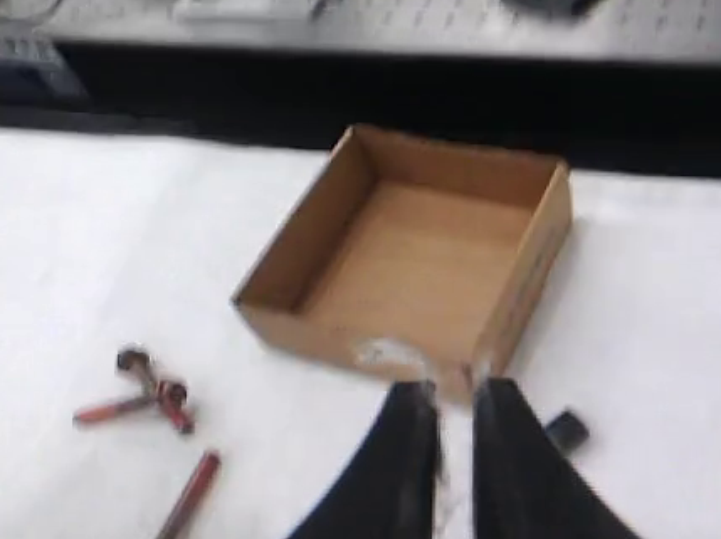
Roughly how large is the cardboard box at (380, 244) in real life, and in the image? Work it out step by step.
True span ≈ 16.0 cm
Opposite edges: (287, 217), (542, 291)
Span in pixels = √((542 − 287)² + (291 − 217)²) = 266 px
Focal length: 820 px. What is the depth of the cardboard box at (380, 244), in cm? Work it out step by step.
Depth = focal length × true span ÷ span in pixels = 820 × 16.0 ÷ 266 = 49.3 cm
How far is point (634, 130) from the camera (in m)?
0.562
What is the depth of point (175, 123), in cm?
68.0
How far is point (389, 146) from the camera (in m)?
0.530
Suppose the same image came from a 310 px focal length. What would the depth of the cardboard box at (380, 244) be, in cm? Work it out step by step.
Depth = focal length × true span ÷ span in pixels = 310 × 16.0 ÷ 266 = 18.6 cm
